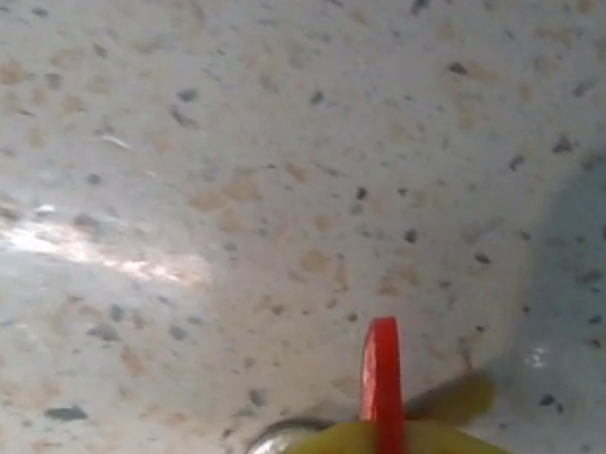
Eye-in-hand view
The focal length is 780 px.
how far point (517, 300) from the red tag at pixel (381, 387)
Report lengths in cm.
Approximately 2.2 cm.
how far point (543, 437) from point (191, 149)
Report lengths in cm.
Approximately 6.2 cm.
how far point (78, 244) from point (111, 36)
Report lengths in cm.
Approximately 2.8 cm.
how far point (605, 42) from point (204, 201)
Report lengths in cm.
Approximately 5.4 cm.
How much distance separates the camera from point (111, 36) in cm?
Approximately 9.6 cm.
Check: the red tag at pixel (381, 387) nearer than 20 cm to camera? (Y/N)
Y.
Give the depth of point (605, 42) relative to the camera. Report lengths in cm.
Approximately 8.9 cm.
